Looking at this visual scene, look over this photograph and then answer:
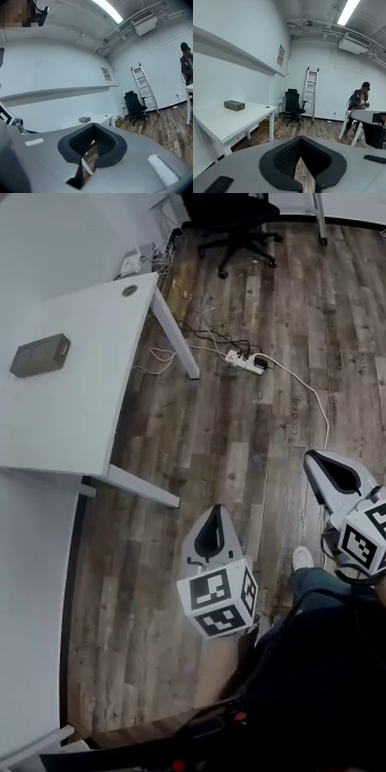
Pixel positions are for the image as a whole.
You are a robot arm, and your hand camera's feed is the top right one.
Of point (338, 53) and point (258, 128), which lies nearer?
point (258, 128)

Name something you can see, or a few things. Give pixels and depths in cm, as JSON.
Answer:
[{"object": "metal ladder", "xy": [311, 94], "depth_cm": 257.3}, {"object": "box", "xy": [234, 105], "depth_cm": 71.2}]

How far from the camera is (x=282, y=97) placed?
9.052 feet

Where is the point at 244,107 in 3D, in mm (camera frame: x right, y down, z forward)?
(-544, 127, 806)

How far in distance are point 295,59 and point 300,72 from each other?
1.815 feet

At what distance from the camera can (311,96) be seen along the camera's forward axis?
8.444ft

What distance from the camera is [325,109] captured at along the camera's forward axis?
8.281 feet

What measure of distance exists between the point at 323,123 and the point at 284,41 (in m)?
3.10

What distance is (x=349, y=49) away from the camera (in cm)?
189.4

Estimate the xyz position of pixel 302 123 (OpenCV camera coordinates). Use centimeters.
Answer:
(43.2, 89.9, 230.2)

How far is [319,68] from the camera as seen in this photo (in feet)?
8.11

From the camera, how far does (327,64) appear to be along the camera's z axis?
7.867 feet

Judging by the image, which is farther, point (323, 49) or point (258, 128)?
point (323, 49)

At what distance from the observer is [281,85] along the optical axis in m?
2.62

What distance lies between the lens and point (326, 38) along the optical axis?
2.21m

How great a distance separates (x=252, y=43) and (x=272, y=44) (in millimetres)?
689

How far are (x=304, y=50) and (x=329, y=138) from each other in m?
3.13
